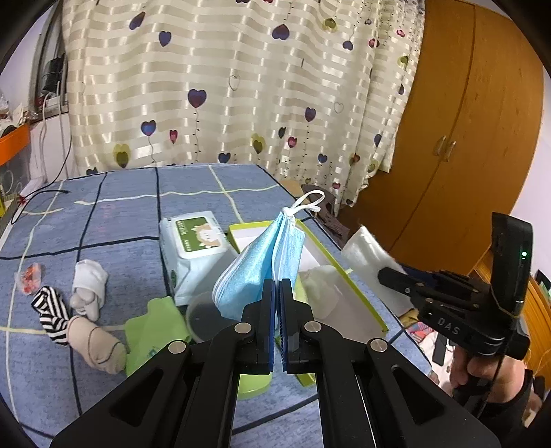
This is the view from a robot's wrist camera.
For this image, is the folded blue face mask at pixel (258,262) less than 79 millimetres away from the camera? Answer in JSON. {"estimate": false}
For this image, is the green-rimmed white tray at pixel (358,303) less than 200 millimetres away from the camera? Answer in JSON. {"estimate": false}
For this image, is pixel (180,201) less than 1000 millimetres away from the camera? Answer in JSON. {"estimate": true}
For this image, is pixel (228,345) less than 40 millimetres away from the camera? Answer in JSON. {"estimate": false}
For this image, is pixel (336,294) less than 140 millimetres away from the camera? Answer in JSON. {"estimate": false}
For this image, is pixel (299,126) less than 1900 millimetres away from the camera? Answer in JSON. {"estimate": true}
